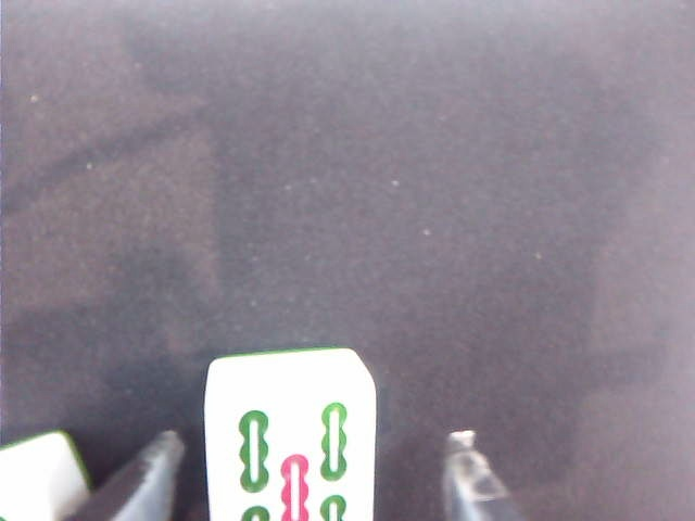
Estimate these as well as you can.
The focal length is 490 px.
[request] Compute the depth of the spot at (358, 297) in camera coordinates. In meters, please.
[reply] About 0.118 m.
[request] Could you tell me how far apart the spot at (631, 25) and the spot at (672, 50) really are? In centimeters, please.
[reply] About 1.4 cm.
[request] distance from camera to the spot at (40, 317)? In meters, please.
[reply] About 0.102 m.
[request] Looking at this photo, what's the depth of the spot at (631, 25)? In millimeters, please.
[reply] About 122 mm.
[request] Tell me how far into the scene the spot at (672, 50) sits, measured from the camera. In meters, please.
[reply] About 0.127 m.
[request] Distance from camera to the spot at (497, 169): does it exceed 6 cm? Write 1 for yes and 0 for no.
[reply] 1
